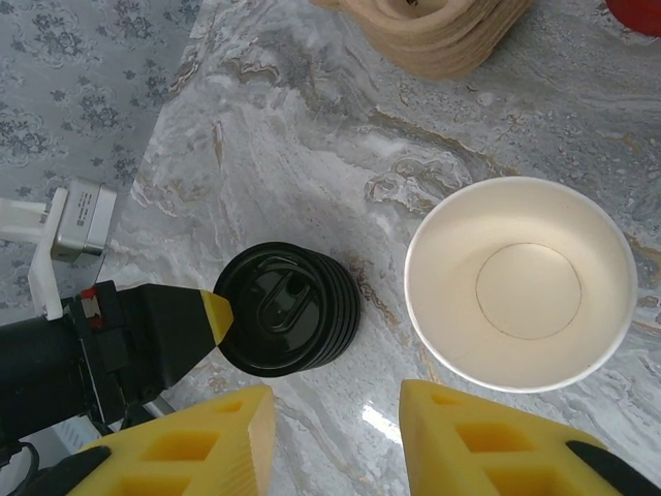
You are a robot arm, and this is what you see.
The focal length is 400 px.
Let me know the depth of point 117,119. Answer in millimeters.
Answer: Its depth is about 509 mm.
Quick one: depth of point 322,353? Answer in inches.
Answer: Estimated at 10.7 in.
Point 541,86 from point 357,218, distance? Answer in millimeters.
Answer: 158 mm or so.
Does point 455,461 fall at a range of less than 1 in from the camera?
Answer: No
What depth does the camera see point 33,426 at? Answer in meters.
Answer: 0.190 m from the camera.
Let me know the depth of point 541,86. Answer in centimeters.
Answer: It's about 27.0 cm away.
